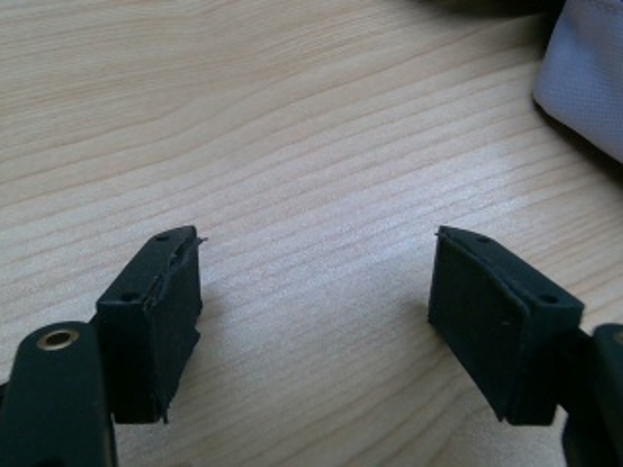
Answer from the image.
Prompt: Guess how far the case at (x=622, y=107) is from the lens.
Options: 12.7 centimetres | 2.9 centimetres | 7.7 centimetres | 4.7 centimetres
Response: 12.7 centimetres

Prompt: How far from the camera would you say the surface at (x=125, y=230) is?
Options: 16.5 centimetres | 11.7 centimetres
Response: 11.7 centimetres

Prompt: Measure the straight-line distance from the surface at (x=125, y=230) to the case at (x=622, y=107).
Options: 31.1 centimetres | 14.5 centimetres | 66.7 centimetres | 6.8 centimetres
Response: 14.5 centimetres

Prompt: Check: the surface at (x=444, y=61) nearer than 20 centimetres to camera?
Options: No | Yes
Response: Yes

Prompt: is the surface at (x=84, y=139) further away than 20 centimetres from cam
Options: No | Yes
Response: No

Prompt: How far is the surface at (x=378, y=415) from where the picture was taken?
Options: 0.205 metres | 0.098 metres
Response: 0.098 metres

